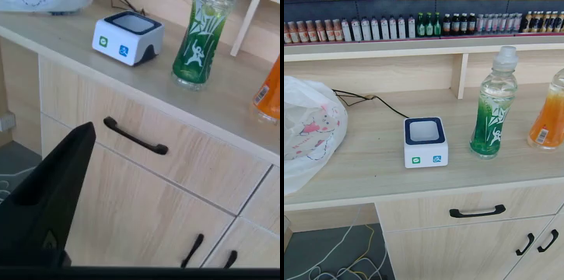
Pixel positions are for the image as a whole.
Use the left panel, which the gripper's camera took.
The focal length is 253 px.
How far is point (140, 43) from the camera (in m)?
0.430
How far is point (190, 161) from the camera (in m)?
0.420
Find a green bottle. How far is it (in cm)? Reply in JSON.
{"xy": [200, 39], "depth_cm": 38.3}
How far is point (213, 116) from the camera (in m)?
0.384
